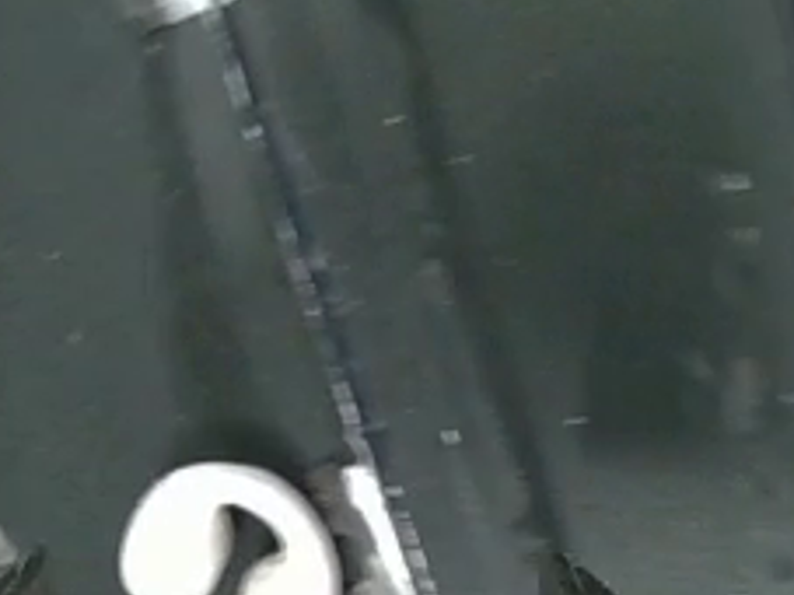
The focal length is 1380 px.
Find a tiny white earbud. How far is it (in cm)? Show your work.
Location: (176, 544)
Edge pixels: (133, 511), (342, 593)
Size in the image = √((342 - 133)² + (593 - 511)²) = 225 px
Actual size ≈ 2.9 cm
Distance from the camera = focal length × actual size / size in the image = 1380 × 2.9 / 225 = 17.8 cm
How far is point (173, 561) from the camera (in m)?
0.177
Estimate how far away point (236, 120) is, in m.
0.161
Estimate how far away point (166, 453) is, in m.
0.184
